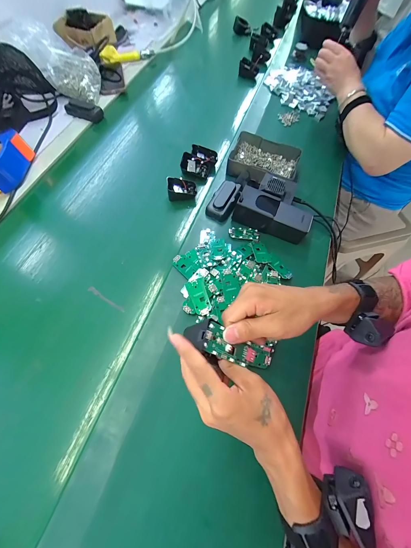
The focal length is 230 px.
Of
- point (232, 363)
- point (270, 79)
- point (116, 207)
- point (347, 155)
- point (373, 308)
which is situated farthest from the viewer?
point (270, 79)

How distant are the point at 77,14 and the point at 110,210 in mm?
801

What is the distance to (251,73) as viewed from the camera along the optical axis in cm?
78.0

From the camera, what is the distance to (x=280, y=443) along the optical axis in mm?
232

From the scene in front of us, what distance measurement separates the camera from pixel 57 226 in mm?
556

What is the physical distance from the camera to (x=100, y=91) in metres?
0.715

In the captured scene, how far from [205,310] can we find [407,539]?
0.316 meters

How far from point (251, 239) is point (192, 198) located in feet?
0.554

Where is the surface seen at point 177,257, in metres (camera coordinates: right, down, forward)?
(-0.056, -0.034, 0.469)

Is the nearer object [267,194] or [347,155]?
[267,194]

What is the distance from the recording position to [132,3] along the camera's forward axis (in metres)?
1.022

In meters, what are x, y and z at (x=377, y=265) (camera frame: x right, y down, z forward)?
(0.738, -0.035, 1.000)

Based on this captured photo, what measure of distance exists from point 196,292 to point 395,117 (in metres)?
0.578

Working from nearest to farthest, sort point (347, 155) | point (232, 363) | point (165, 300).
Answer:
1. point (232, 363)
2. point (165, 300)
3. point (347, 155)

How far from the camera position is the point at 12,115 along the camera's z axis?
0.680 metres

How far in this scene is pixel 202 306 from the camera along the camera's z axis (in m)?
0.417

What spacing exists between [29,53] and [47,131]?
0.185 m

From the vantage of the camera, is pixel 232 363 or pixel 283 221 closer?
pixel 232 363

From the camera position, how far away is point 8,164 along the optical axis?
0.538 meters

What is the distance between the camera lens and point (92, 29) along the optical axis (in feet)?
2.541

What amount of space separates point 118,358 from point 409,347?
1.320ft

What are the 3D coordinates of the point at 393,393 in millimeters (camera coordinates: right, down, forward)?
(198, 126, 246)

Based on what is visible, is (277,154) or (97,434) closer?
(97,434)
